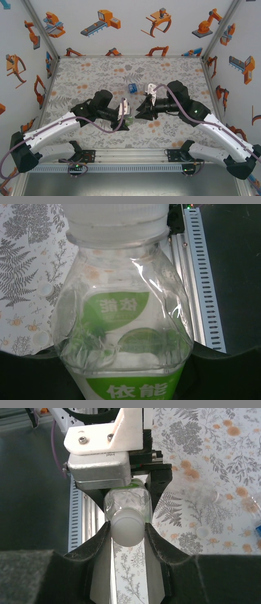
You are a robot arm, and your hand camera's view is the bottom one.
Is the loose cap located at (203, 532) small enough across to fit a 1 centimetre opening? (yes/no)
no
